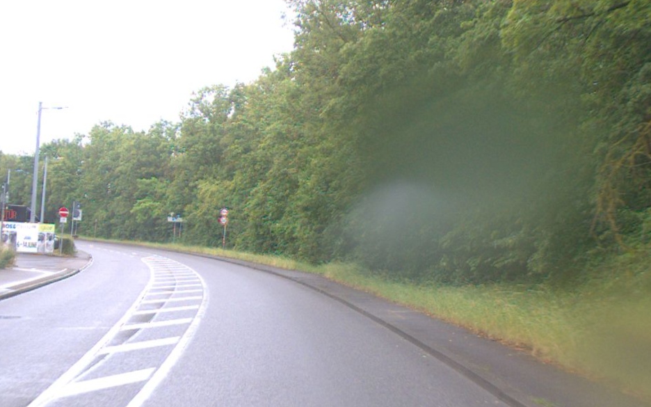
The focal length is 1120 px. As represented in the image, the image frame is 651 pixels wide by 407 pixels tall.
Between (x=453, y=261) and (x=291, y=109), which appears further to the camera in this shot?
(x=291, y=109)

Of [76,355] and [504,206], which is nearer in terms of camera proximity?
[76,355]

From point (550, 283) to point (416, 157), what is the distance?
1265cm

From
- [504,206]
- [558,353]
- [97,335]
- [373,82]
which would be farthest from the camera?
[373,82]

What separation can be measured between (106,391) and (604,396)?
16.5 feet

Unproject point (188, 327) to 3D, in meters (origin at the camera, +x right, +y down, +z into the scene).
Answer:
(-2.50, 2.16, 20.51)

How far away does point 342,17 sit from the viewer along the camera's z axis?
46.5 metres

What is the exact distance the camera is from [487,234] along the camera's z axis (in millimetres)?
31667

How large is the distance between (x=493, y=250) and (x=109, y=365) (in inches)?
772

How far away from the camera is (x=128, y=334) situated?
18.6 metres

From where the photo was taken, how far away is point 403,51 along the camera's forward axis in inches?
1477

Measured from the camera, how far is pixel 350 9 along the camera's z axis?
44407 mm

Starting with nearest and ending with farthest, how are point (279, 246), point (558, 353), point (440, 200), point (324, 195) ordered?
point (558, 353)
point (440, 200)
point (324, 195)
point (279, 246)

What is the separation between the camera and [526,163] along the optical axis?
26.3 m

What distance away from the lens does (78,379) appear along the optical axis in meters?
12.8

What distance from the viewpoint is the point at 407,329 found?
1942 cm

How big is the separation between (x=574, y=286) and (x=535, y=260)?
1371 millimetres

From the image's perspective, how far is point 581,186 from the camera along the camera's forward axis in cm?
2699

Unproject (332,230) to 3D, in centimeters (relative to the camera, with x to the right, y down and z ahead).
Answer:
(33, 126, 5454)

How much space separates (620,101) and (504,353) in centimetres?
892

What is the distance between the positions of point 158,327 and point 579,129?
42.8ft

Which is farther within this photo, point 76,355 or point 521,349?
point 521,349

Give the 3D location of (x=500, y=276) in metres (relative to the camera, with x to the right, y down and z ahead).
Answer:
(5.16, 2.06, 33.06)
